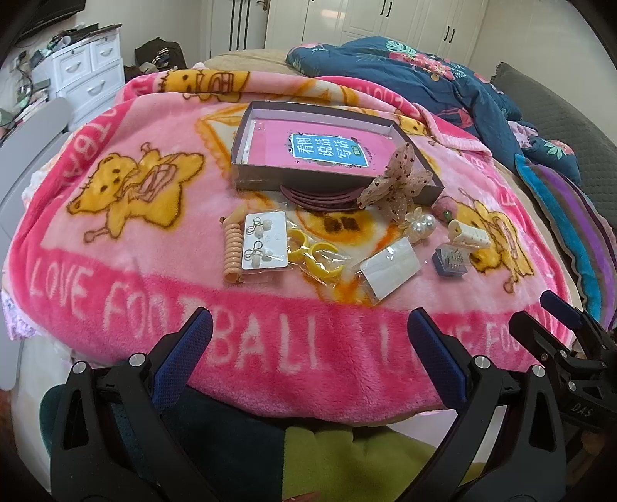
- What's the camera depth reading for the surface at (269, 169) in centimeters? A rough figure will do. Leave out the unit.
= 26
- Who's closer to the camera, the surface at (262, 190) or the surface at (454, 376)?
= surface at (454, 376)
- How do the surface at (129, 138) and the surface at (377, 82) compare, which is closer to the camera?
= surface at (129, 138)
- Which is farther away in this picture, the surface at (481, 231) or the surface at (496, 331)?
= surface at (481, 231)
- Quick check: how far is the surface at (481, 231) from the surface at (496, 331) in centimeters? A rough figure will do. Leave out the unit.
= 14
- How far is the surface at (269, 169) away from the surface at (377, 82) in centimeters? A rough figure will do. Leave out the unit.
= 54
